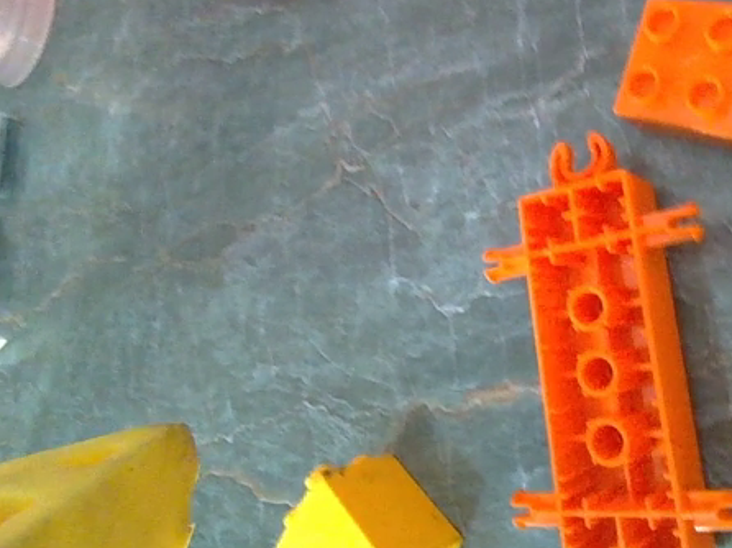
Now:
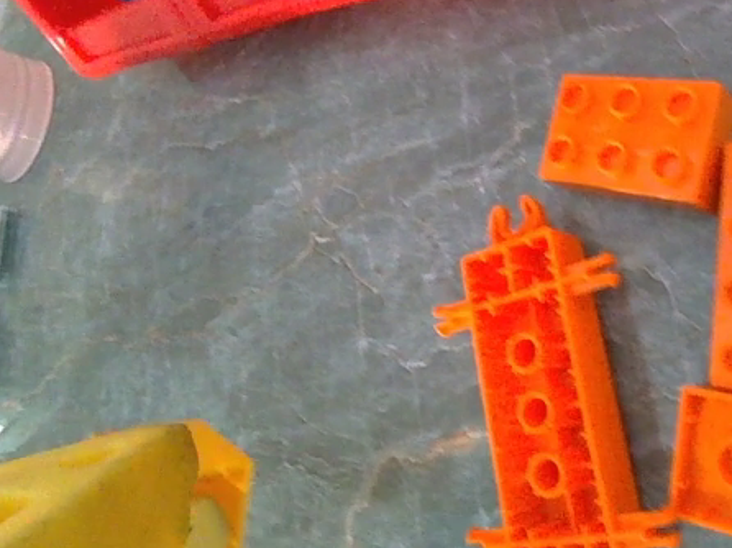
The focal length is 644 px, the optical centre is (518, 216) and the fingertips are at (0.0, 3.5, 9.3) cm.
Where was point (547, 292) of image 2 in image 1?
[619, 243]
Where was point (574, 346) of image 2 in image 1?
[648, 304]
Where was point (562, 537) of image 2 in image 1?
[621, 509]
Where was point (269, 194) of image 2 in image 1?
[294, 115]
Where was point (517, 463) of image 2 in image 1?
[573, 426]
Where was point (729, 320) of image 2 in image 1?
out of view
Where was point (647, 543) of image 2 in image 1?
[719, 524]
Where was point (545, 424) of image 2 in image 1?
[609, 387]
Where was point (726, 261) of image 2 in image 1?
out of view
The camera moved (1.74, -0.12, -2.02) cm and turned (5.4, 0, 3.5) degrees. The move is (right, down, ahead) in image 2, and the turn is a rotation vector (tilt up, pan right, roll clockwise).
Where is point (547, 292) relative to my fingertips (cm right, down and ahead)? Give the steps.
Match in image 1: (619, 243)
Lens distortion: small
With the camera's turn undone = (619, 243) rotated by (-5.4, 0, -3.5) degrees = (623, 298)
Disparity in x = 623 - 547 = 76 px
Pixels from centre = 623 - 518 = 105 px
Depth = (focal length · move right - pixels from centre · move ahead) / disparity = (644 · 1.74 - 105 · (-2.02)) / 76 = (1120.56 - (-212.1)) / 76 = 1332.66 / 76 = 17.5 cm
Right of the camera = (x - centre x) · depth / focal length = (547 - 518) · 17.5 / 644 = 0.8 cm
Down from the camera = (y - centre y) · depth / focal length = (292 - 216) · 17.5 / 644 = 2.1 cm
Offset = (right, down, depth) - fingertips = (0.8, 2.1, 17.5) - (0.0, 3.5, 9.3) = (0.8, -1.4, 8.2) cm
Between the fingers? no
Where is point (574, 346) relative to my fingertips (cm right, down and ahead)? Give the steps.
Match in image 1: (648, 304)
Lens distortion: small
With the camera's turn undone = (648, 304) rotated by (-5.4, 0, -3.5) degrees = (657, 358)
Disparity in x = 657 - 574 = 83 px
Pixels from centre = 657 - 518 = 139 px
Depth = (focal length · move right - pixels from centre · move ahead) / disparity = (644 · 1.74 - 139 · (-2.02)) / 83 = (1120.56 - (-280.78)) / 83 = 1401.34 / 83 = 16.9 cm
Right of the camera = (x - centre x) · depth / focal length = (574 - 518) · 16.9 / 644 = 1.5 cm
Down from the camera = (y - centre y) · depth / focal length = (346 - 216) · 16.9 / 644 = 3.4 cm
Offset = (right, down, depth) - fingertips = (1.5, 3.4, 16.9) - (0.0, 3.5, 9.3) = (1.5, -0.1, 7.6) cm
Between the fingers? no
